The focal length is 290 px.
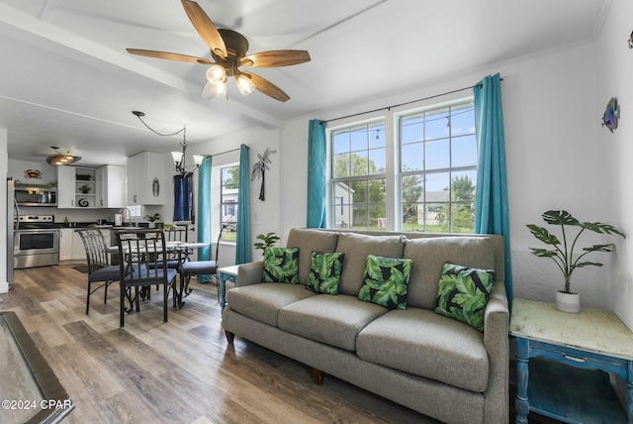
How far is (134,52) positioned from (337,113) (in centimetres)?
239

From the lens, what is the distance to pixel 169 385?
6.59 feet

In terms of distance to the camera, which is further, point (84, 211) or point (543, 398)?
point (84, 211)

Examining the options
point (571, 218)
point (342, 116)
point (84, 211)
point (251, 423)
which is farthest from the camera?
point (84, 211)

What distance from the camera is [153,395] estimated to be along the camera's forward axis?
1.90 meters

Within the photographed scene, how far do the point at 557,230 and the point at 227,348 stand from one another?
298cm

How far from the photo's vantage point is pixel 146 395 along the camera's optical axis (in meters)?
1.90

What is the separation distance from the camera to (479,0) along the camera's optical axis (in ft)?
6.16

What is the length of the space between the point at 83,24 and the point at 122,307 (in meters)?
2.55

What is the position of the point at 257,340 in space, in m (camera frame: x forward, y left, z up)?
(2.41, 0.49, -1.06)

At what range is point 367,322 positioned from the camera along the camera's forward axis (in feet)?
6.55

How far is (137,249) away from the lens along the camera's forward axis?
3104 millimetres

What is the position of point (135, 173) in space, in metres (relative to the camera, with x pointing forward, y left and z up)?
(6.37, 3.98, 0.84)

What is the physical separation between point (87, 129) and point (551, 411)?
6126mm

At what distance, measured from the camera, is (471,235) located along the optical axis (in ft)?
8.05

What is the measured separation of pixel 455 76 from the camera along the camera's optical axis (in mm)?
2865

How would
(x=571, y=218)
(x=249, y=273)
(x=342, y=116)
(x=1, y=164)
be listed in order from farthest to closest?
(x=1, y=164)
(x=342, y=116)
(x=249, y=273)
(x=571, y=218)

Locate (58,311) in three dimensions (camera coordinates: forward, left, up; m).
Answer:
(3.49, 3.09, -1.19)

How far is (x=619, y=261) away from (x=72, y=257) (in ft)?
30.7

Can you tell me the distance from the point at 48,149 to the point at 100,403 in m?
6.06

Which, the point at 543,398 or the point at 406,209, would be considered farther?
the point at 406,209

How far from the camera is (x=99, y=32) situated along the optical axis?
217 cm
